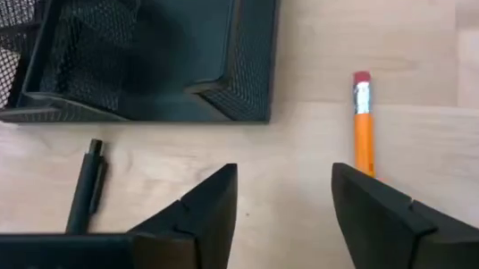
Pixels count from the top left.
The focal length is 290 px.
<question>Would the black organizer at (110, 42) be described as being to the right of the gripper? True or false?</question>
<answer>False.</answer>
<question>The orange pencil at (363, 96) is fixed in place; which horizontal direction should the black organizer at (110, 42) be shifted to reach it?</question>
<answer>Right.</answer>
<question>Relative to the photo, should the black organizer at (110, 42) be pushed down or up so it arrives at the orange pencil at (363, 96)?</question>
<answer>Down.</answer>
